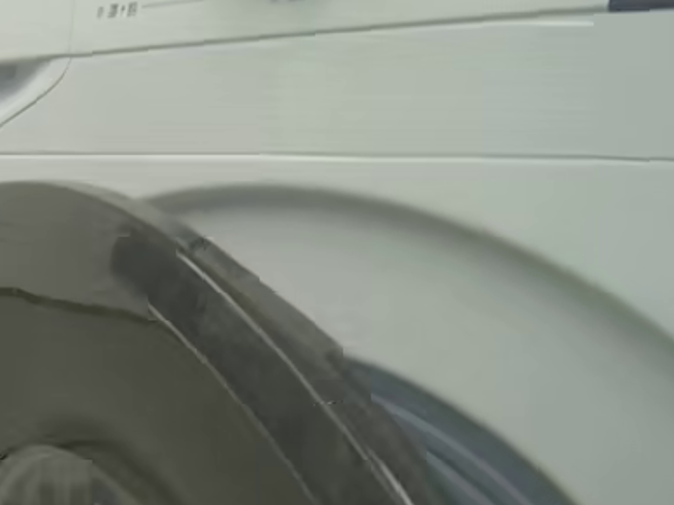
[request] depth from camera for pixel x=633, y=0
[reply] 27.0 cm.
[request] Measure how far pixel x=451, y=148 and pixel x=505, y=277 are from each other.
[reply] That's roughly 4.2 cm.
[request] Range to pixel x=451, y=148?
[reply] Depth: 28.7 cm.
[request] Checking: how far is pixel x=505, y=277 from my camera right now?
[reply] It's 28.9 cm away.
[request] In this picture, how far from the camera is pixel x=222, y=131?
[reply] Pixel x=222, y=131 sits about 32.3 cm away.
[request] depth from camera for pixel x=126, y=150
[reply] About 34.1 cm from the camera.
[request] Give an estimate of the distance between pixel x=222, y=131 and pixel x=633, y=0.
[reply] About 12.8 cm apart.
